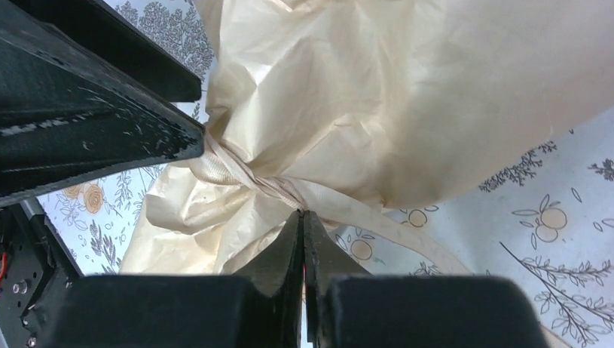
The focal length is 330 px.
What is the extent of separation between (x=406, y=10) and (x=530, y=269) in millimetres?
133

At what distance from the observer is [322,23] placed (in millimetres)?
114

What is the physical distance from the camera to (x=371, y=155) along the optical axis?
0.476ft

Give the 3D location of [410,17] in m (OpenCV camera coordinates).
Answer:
(0.031, -0.047, 0.098)

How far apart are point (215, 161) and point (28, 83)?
0.065 metres

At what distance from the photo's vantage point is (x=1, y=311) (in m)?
0.345

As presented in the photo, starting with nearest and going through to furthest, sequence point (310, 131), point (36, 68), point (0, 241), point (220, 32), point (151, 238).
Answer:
point (36, 68)
point (220, 32)
point (310, 131)
point (151, 238)
point (0, 241)

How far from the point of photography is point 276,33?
0.117 m

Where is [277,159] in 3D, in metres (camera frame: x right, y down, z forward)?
(-0.013, -0.006, 0.144)

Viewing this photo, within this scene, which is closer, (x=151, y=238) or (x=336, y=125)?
(x=336, y=125)

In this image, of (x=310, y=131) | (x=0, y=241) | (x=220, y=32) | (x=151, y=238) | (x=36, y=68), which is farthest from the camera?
(x=0, y=241)

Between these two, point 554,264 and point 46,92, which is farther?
point 554,264

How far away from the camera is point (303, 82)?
127 millimetres

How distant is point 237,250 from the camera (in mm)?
146

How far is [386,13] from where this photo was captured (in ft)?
0.340

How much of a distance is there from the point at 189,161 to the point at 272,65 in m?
0.058

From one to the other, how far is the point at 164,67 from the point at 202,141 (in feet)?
0.172

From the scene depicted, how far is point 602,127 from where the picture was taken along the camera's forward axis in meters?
0.146

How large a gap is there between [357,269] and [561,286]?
12.6 centimetres

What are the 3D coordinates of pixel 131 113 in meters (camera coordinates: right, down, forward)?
(-0.062, -0.021, 0.114)

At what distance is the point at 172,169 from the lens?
16.8 centimetres

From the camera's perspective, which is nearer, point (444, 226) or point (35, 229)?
point (444, 226)

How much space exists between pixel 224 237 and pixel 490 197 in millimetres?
131
